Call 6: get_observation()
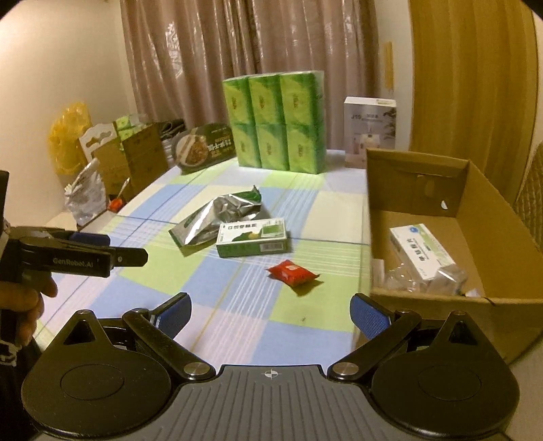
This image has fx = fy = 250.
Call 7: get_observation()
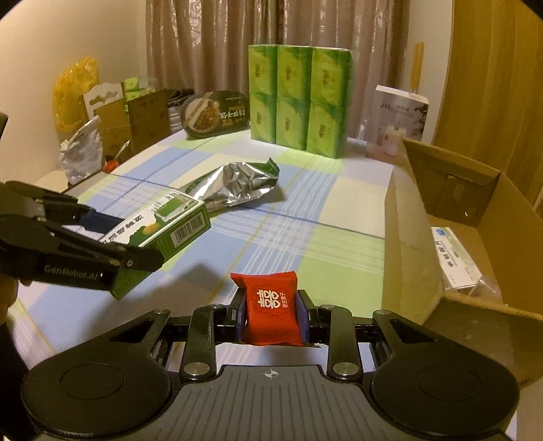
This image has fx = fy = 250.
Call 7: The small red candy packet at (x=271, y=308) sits 13 centimetres from the camera.
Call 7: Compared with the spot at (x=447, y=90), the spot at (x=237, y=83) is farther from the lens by 93 centimetres.
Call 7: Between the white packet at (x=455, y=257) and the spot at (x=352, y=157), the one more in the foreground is the white packet at (x=455, y=257).
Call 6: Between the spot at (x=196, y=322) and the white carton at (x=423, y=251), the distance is 34 centimetres.
